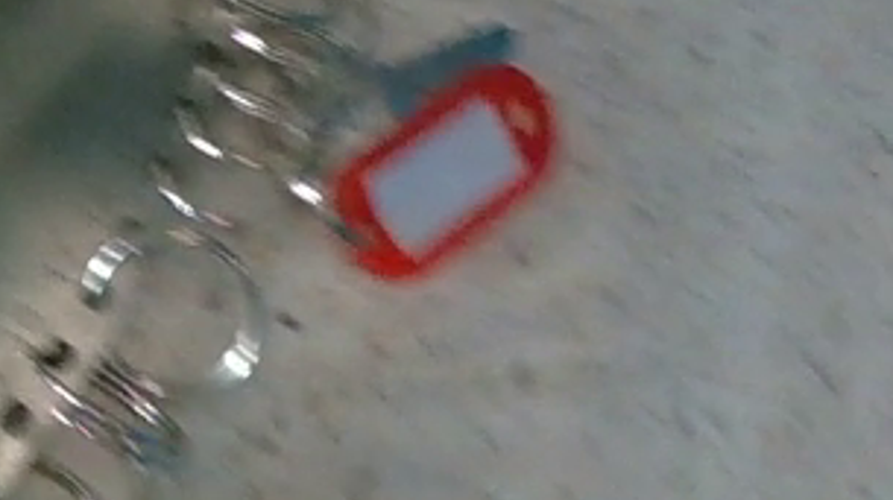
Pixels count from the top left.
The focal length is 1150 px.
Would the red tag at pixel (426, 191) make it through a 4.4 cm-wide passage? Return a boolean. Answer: True
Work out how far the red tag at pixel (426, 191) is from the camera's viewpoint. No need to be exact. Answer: 18 cm
